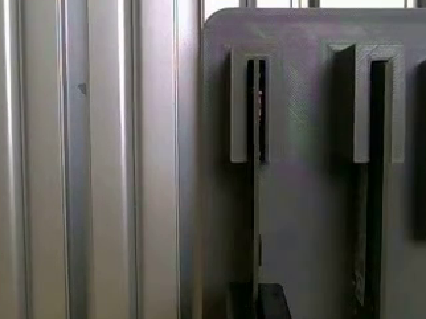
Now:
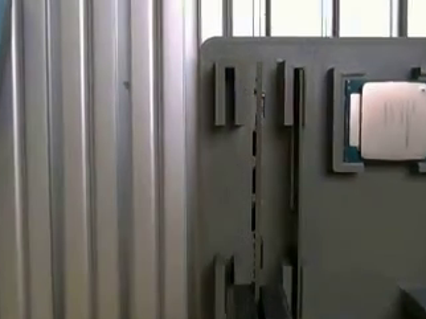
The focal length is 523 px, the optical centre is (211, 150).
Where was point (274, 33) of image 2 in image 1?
[326, 2]
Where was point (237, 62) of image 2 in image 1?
[266, 51]
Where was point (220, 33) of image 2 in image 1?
[236, 2]
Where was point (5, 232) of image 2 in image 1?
out of view
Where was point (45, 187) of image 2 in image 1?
out of view
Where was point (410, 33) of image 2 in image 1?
out of view
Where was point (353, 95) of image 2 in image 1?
out of view
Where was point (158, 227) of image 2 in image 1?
out of view
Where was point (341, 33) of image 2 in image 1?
out of view
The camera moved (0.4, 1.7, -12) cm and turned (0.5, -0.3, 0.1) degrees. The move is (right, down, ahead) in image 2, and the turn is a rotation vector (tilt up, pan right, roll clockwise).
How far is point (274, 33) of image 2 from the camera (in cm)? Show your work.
Match in image 1: (326, 2)
Lens distortion: small
Corrected for the turn = (326, 2) rotated by (-0.5, 0.3, -0.1) degrees = (328, 7)
Shift in x = 328 − 274 = 54 px
Pixels from centre = 328 − 211 = 117 px
Depth = (focal length × move right − pixels from centre × move ahead) ÷ shift = (523 × 0.4 − 117 × (-12)) ÷ 54 = (209.2 − (-1404)) ÷ 54 = 1613.2 ÷ 54 = 29.9 cm
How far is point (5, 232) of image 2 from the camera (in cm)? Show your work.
Match in image 1: out of view, so can't triangulate
Estimated depth ≈ 30.7 cm
